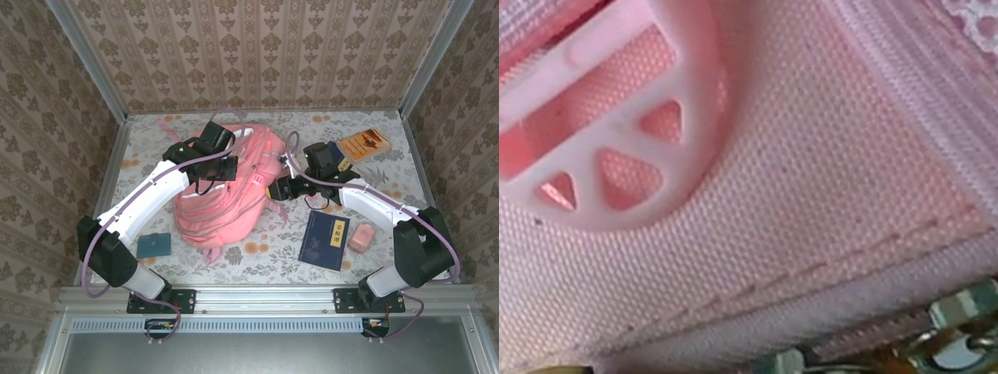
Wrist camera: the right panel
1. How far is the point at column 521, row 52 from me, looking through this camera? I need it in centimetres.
8.3 centimetres
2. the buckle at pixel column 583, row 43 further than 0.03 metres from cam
yes
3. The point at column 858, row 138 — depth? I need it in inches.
2.9 inches
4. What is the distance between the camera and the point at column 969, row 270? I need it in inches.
2.9 inches
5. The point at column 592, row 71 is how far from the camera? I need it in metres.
0.082 metres
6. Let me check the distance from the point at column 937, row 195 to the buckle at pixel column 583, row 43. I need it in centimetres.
4.0 centimetres
